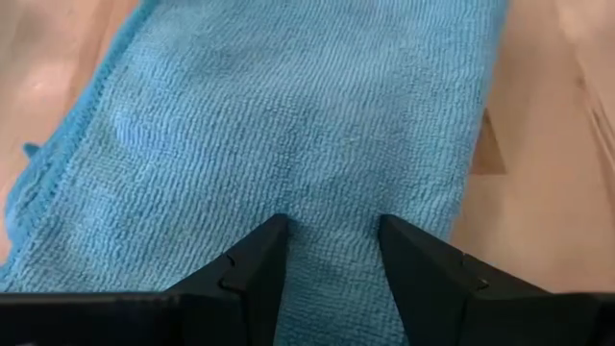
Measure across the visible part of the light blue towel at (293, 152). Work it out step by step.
True size ≈ 15.1 cm
Opposite edges: (72, 110), (464, 185)
Size in the image = sqrt((464 - 72)^2 + (185 - 110)^2) = 399 px
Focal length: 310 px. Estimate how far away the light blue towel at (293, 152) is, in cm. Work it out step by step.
Depth = focal length * true size / size in the image = 310 * 15.1 / 399 = 11.7 cm
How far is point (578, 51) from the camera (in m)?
0.146
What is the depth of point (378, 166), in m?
0.113
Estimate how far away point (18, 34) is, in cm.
14.6
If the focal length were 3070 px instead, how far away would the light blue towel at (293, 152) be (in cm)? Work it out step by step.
Depth = focal length * true size / size in the image = 3070 * 15.1 / 399 = 116.2 cm
